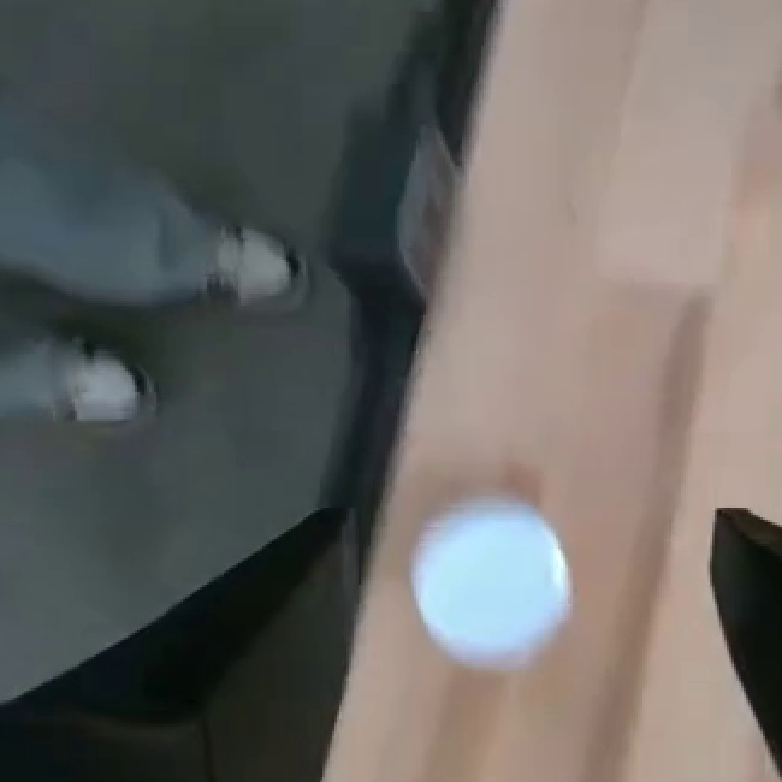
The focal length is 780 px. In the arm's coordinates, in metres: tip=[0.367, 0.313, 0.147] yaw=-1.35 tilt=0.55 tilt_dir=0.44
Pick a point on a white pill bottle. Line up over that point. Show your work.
White pill bottle: at (494, 581)
Spot straight below the gripper: (562, 541)
Error right in the picture ≈ -0.017 m
Error up in the picture ≈ -0.010 m
Picture right, in the arm's axes = (cos(yaw), sin(yaw)) = (cos(-1.35), sin(-1.35)) = (0.219, -0.976)
Picture up, in the arm's axes = (-sin(yaw), cos(yaw)) = (0.976, 0.219)
Move = error right × picture right + error up × picture up = -0.017 × (0.219, -0.976) + (-0.010) × (0.976, 0.219) = (-0.013, 0.014) m
Goal = tip + move = (0.367, 0.313) + (-0.013, 0.014) = (0.354, 0.327) m
Length of the move = √((-0.013)² + 0.014²) = 0.019 m
Lined up to begin with (within 0.02 m)? 0.019 < 0.02, so yes
